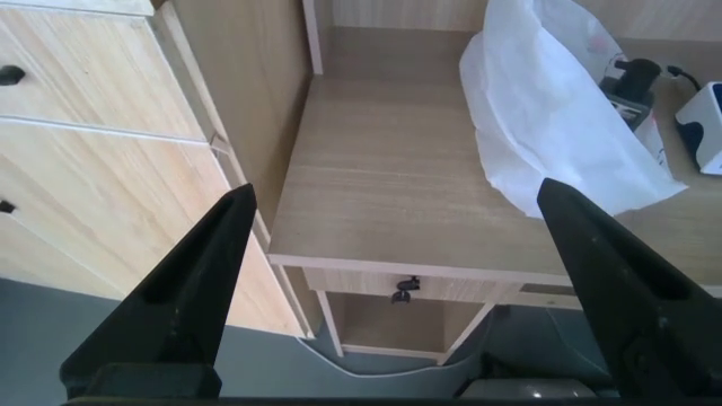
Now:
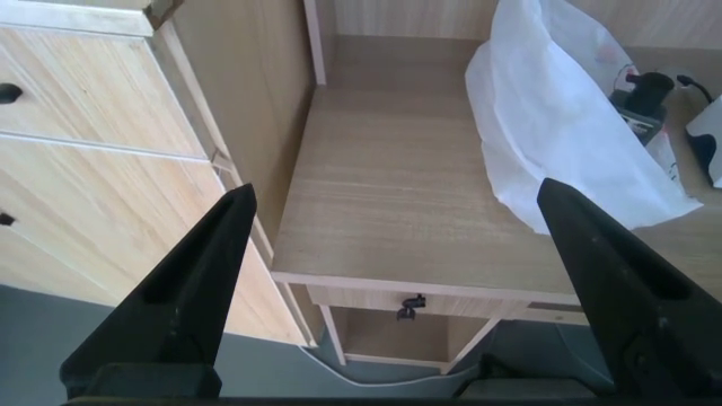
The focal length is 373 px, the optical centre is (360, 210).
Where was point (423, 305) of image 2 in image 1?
[417, 287]
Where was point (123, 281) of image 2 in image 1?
[122, 271]
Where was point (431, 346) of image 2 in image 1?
[428, 337]
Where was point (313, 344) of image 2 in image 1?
[310, 335]
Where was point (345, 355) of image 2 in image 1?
[343, 346]
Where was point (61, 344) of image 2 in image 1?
[60, 337]
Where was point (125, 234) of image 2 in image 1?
[125, 221]
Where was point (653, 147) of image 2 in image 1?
[642, 132]
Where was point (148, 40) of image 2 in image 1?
[149, 19]
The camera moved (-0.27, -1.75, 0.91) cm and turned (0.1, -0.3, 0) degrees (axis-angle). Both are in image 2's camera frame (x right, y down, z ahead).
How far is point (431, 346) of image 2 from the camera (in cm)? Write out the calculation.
Match in image 1: (428, 337)
Lens distortion: small
Corrected for the turn = (428, 337) rotated by (-0.1, 0.3, 0) degrees = (430, 338)
Parallax in y = 338 − 346 = -8 px, too small to triangulate
Depth ≈ 91.9 cm
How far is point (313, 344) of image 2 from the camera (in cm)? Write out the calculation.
Match in image 1: (310, 335)
Lens distortion: small
Corrected for the turn = (310, 335) rotated by (-0.1, 0.3, 0) degrees = (312, 336)
Parallax in y = 336 − 344 = -8 px, too small to triangulate
Depth ≈ 97.5 cm
